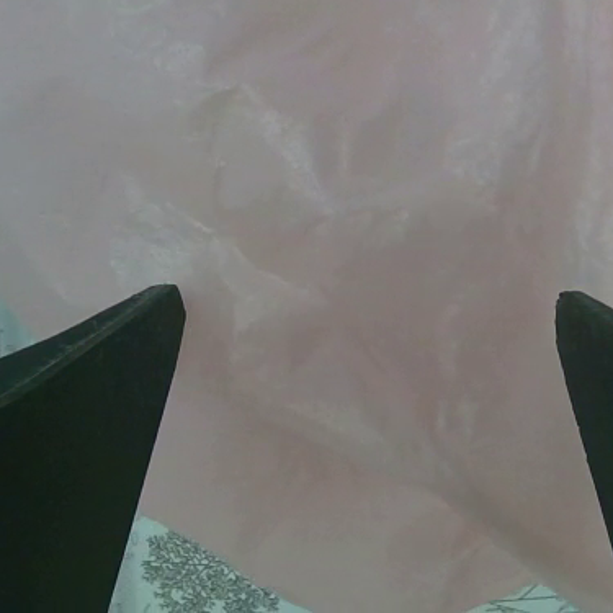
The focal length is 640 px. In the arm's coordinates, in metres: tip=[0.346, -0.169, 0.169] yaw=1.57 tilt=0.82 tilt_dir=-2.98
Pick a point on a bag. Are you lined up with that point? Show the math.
Bag: pixel (362, 85)
Going straight down, the gripper lands at: (411, 258)
Error right in the picture ≈ -0.021 m
Error up in the picture ≈ 0.066 m
Picture right, in the arm's axes = (cos(yaw), sin(yaw)) = (cos(1.57), sin(1.57)) = (0.001, 1.000)
Picture up, in the arm's axes = (-sin(yaw), cos(yaw)) = (-1.000, 0.001)
Move = error right · picture right + error up · picture up = -0.021 · (0.001, 1.000) + 0.066 · (-1.000, 0.001) = (-0.066, -0.021) m
New position = tip + move = (0.346, -0.169) + (-0.066, -0.021) = (0.280, -0.190) m
Distance to move = √((-0.066)² + (-0.021)²) = 0.069 m
Lined up (within 0.02 m)? 0.069 ≥ 0.02, so no
